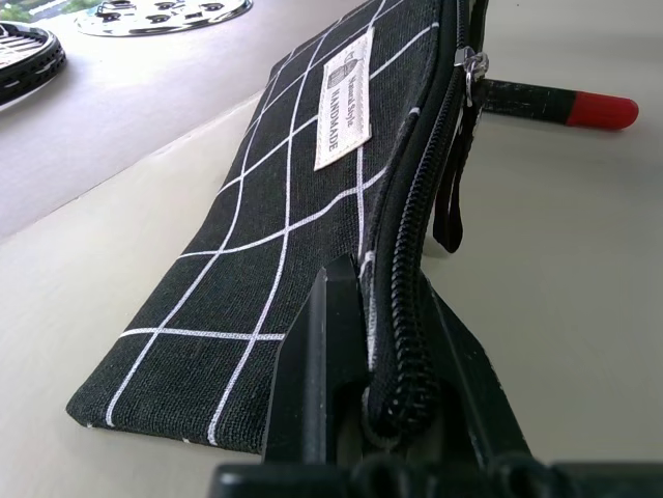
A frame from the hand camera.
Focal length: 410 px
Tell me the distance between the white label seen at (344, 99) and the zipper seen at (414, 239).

0.088m

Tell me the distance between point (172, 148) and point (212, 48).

0.167m

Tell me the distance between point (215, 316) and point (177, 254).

0.047m

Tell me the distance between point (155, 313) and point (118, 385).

0.026m

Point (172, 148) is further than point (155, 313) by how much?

0.085m

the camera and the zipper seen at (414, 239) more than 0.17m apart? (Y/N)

N

